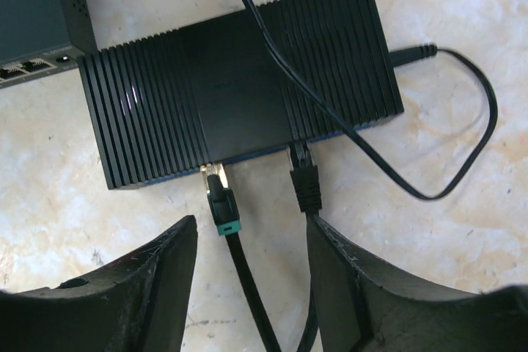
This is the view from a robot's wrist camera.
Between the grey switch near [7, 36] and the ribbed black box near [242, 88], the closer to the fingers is the ribbed black box.
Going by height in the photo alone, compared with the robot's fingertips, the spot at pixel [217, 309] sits lower.
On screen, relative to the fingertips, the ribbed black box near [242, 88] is higher.
